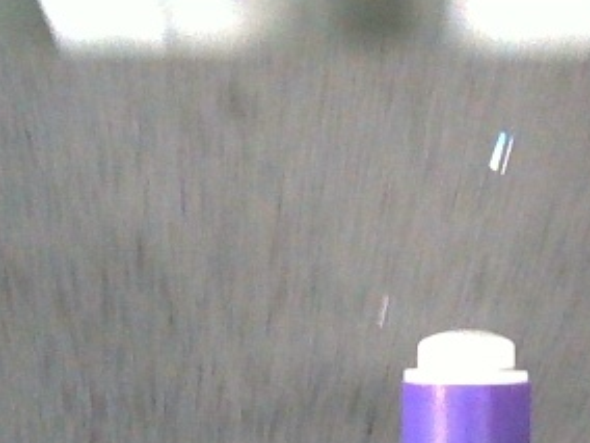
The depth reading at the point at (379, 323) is twenty-two centimetres.
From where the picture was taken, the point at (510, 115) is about twenty-five centimetres away.
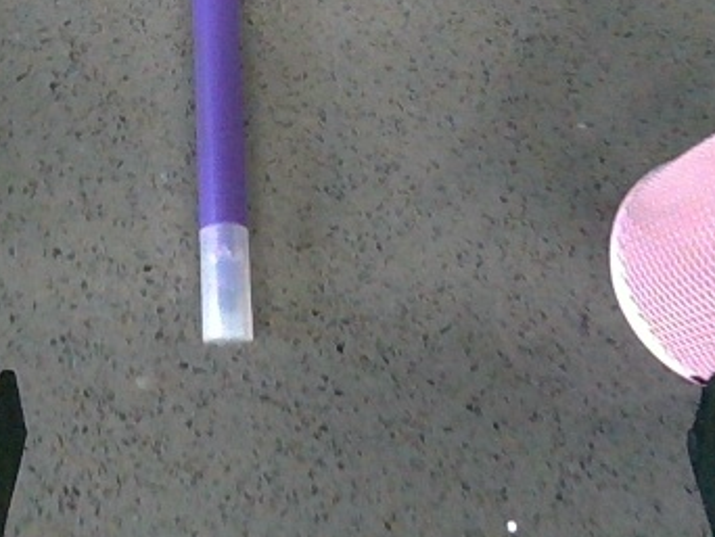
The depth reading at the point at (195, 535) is twenty-four centimetres.
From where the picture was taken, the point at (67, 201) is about twenty-six centimetres away.
